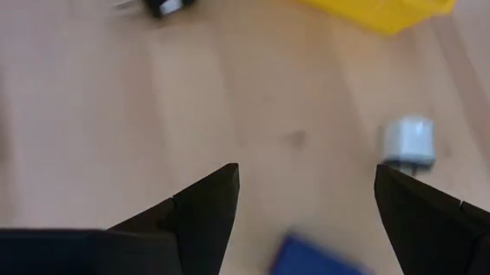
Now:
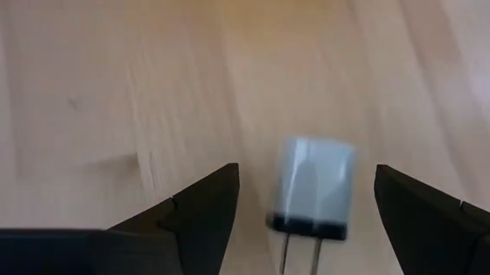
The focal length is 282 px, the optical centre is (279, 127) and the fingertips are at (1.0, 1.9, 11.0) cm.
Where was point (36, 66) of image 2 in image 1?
[237, 77]
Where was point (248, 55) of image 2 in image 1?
[357, 73]
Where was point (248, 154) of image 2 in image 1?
[365, 129]
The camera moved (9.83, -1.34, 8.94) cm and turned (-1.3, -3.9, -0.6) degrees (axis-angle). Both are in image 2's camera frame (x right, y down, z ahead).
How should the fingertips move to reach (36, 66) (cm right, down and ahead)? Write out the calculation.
Same point in image 1: (237, 77)
Lens distortion: small
Corrected for the turn = (237, 77) rotated by (1.3, 3.9, 0.6) degrees = (257, 70)
Disparity in x = 257 - 36 = 221 px
Pixels from centre = 257 - 279 = -22 px
Depth = (focal length × move right - pixels from centre × move ahead) / disparity = (282 × 9.83 - (-22) × 8.94) / 221 = (2772.06 - (-196.68)) / 221 = 2968.74 / 221 = 13.4 cm
Right of the camera ≈ -11.7 cm
Down from the camera ≈ -2.9 cm
From the fingertips = (right, down, depth) - fingertips = (-11.7, -2.9, 13.4) - (1.0, 1.9, 11.0) = (-12.7, -4.8, 2.4) cm
Between the fingers? no
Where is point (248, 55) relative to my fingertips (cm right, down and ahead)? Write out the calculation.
Same point in image 1: (357, 73)
Lens distortion: small
Corrected for the turn = (357, 73) rotated by (1.3, 3.9, 0.6) degrees = (379, 66)
Disparity in x = 379 - 248 = 131 px
Pixels from centre = 379 - 279 = 100 px
Depth = (focal length × move right - pixels from centre × move ahead) / disparity = (282 × 9.83 - 100 × 8.94) / 131 = (2772.06 - 894) / 131 = 1878.06 / 131 = 14.3 cm
Right of the camera = (x - centre x) × depth / focal length = (248 - 279) × 14.3 / 282 = -1.6 cm
Down from the camera = (y - centre y) × depth / focal length = (55 - 127) × 14.3 / 282 = -3.7 cm
From the fingertips = (right, down, depth) - fingertips = (-1.6, -3.7, 14.3) - (1.0, 1.9, 11.0) = (-2.6, -5.6, 3.3) cm
Between the fingers? no
